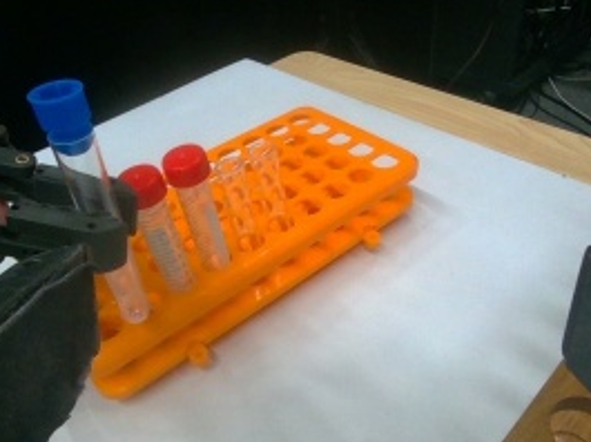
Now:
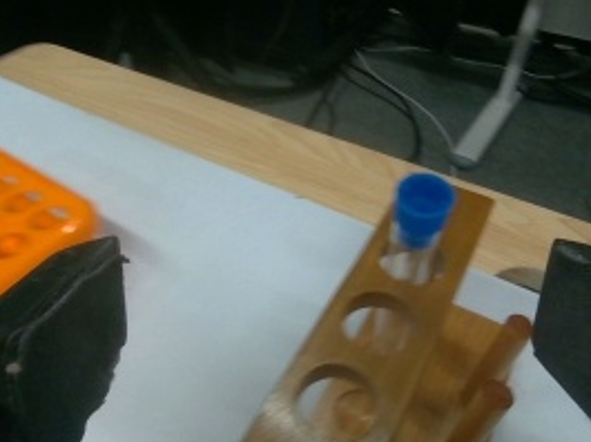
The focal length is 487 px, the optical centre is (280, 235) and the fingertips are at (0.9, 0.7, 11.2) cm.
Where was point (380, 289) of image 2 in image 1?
out of view
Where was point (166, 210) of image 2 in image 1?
[447, 177]
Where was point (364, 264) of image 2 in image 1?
out of view
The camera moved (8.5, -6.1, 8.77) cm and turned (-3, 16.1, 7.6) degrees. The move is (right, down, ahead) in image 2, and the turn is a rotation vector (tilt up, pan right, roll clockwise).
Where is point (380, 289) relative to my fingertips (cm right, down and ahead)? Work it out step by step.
Match in image 1: out of view, so can't triangulate
Depth by eye ≈ 15.7 cm
Right of the camera = (x − centre x) × depth ÷ focal length = (380 − 280) × 15.7 ÷ 487 = 3.2 cm
Down from the camera = (y − centre y) × depth ÷ focal length = (289 − 235) × 15.7 ÷ 487 = 1.7 cm
Offset = (right, down, depth) − fingertips = (3.2, 1.7, 15.7) − (0.9, 0.7, 11.2) = (2.3, 1.0, 4.5) cm
Between the fingers? no
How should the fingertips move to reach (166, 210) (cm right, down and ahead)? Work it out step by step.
Match in image 1: (447, 177)
Lens distortion: small
With the camera's turn undone = (447, 177) rotated by (3, -16.1, -7.6) degrees = (295, 143)
Disparity in x = 295 − 166 = 129 px
Pixels from centre = 295 − 280 = 15 px
Depth = (focal length × move right − pixels from centre × move ahead) ÷ disparity = (487 × 8.5 − 15 × 8.77) ÷ 129 = (4139.5 − 131.55) ÷ 129 = 4007.95 ÷ 129 = 31.1 cm
Right of the camera = (x − centre x) × depth ÷ focal length = (166 − 280) × 31.1 ÷ 487 = -7.3 cm
Down from the camera = (y − centre y) × depth ÷ focal length = (210 − 235) × 31.1 ÷ 487 = -1.6 cm
Offset = (right, down, depth) − fingertips = (-7.3, -1.6, 31.1) − (0.9, 0.7, 11.2) = (-8.2, -2.3, 19.9) cm
Between the fingers? no
